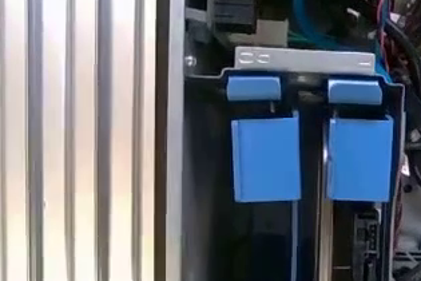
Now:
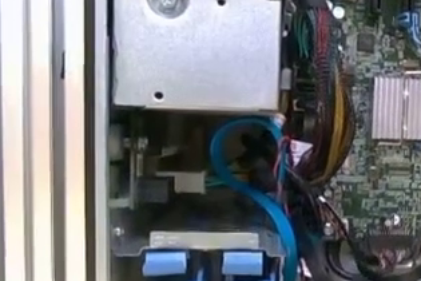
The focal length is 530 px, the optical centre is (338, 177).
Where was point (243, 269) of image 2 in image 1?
[356, 97]
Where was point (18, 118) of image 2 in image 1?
[60, 7]
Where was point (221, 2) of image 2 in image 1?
out of view
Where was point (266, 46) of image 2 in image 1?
out of view
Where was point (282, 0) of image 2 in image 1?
out of view
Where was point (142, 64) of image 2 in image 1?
out of view
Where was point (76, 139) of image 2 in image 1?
[125, 33]
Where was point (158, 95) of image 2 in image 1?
out of view
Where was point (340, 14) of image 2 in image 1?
out of view
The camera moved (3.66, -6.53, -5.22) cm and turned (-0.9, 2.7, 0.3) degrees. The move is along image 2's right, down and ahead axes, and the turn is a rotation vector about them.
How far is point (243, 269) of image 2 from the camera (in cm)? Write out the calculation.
Same point in image 1: (356, 97)
Lens distortion: small
Without the rotation = (356, 97) rotated by (0.9, -2.7, -0.3) degrees = (331, 88)
Parallax in y = 88 − 269 = -181 px
Pixels from centre = 88 − 177 = -89 px
Depth = (focal length × move down − pixels from centre × move ahead) ÷ parallax = (530 × (-6.53) − (-89) × (-5.22)) ÷ (-181) = (-3460.9 − 464.58) ÷ (-181) = -3925.48 ÷ (-181) = 21.7 cm
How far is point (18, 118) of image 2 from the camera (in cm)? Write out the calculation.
Same point in image 1: (60, 7)
Lens distortion: small
Without the rotation = (60, 7) rotated by (0.9, -2.7, -0.3) degrees = (25, -5)
Parallax in y = -5 − 118 = -123 px
Pixels from centre = -5 − 177 = -182 px
Depth = (focal length × move down − pixels from centre × move ahead) ÷ parallax = (530 × (-6.53) − (-182) × (-5.22)) ÷ (-123) = (-3460.9 − 950.04) ÷ (-123) = -4410.94 ÷ (-123) = 35.9 cm
